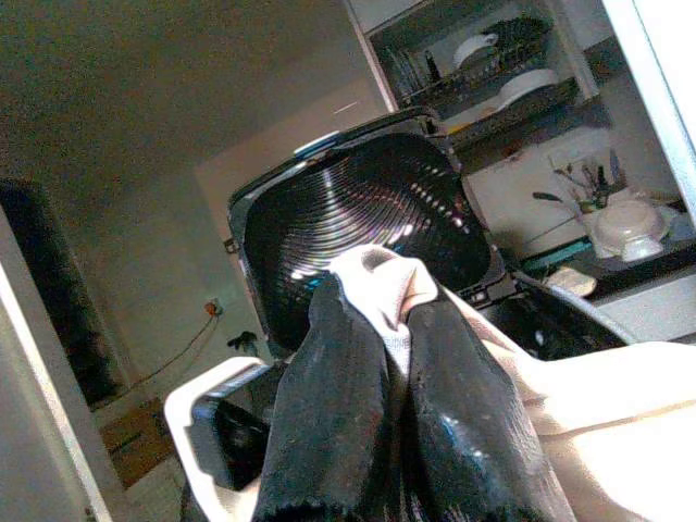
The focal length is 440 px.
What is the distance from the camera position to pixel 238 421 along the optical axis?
16.1cm

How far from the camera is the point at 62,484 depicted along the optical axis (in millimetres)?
616

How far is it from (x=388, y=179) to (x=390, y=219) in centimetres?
7.5

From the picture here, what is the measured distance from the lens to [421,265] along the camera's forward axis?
0.09 meters

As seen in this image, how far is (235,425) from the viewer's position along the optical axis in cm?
16.0

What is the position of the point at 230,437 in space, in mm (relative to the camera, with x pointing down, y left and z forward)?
(65, 42, 157)

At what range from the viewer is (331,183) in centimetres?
85.9

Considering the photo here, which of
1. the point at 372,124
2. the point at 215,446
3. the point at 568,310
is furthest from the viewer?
the point at 372,124

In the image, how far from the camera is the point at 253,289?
89.6 cm

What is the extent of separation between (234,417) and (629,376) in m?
0.13

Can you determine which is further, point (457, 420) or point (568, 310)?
point (568, 310)

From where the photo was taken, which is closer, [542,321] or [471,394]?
[471,394]

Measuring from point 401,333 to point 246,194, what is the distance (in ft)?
2.86

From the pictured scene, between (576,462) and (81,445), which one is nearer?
(576,462)

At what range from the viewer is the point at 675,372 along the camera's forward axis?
0.10 m

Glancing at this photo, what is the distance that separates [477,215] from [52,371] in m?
0.72

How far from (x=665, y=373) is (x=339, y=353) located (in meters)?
0.08

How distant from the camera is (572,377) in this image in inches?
3.91

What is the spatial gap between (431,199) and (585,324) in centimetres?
34.2

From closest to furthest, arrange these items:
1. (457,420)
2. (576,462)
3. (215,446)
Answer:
(457,420), (576,462), (215,446)

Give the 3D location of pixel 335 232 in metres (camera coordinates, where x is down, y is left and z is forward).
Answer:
(-0.045, 0.024, 0.846)

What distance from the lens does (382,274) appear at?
8.3 cm

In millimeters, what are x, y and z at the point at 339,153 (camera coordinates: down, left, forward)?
(-198, 16, 859)
